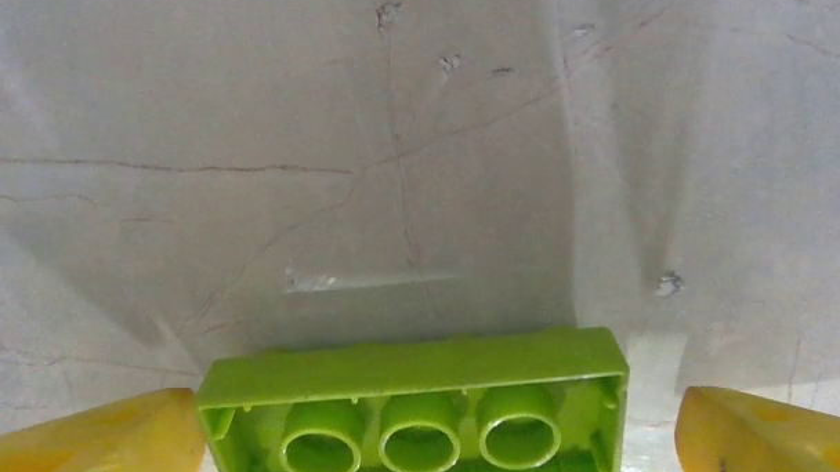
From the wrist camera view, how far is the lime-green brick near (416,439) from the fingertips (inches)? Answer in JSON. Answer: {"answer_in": 0.2}
